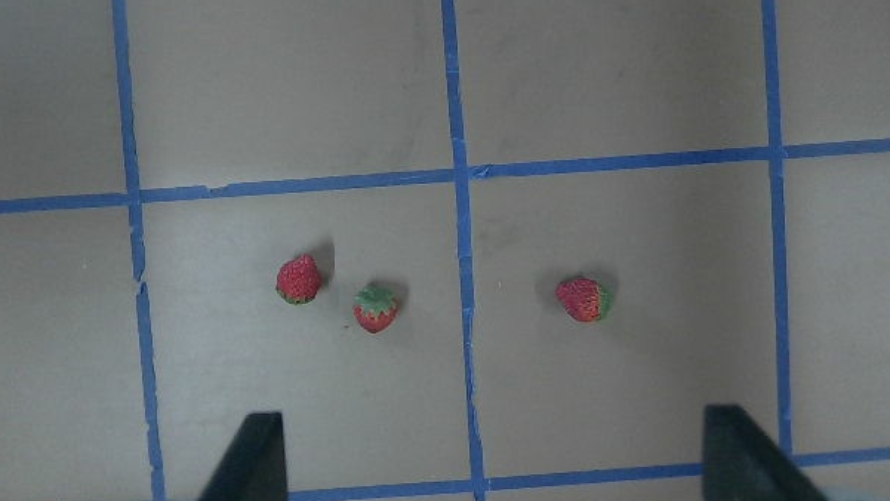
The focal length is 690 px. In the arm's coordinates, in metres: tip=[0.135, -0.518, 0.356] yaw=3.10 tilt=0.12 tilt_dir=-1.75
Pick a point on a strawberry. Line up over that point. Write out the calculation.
Strawberry: pixel (298, 277)
Going straight down, the gripper lands at: (451, 262)
Offset right in the picture ~ -0.110 m
Offset up in the picture ~ -0.006 m
Picture right, in the arm's axes = (cos(yaw), sin(yaw)) = (cos(3.10), sin(3.10)) = (-0.999, 0.042)
Picture up, in the arm's axes = (-sin(yaw), cos(yaw)) = (-0.042, -0.999)
Move = offset right * picture right + offset up * picture up = -0.110 * (-0.999, 0.042) + (-0.006) * (-0.042, -0.999) = (0.110, 0.001) m
Goal = tip + move = (0.135, -0.518) + (0.110, 0.001) = (0.245, -0.517) m
Length of the move = sqrt(0.110**2 + 0.001**2) = 0.110 m
Already lined up (within 0.02 m)? 0.110 >= 0.02, so no
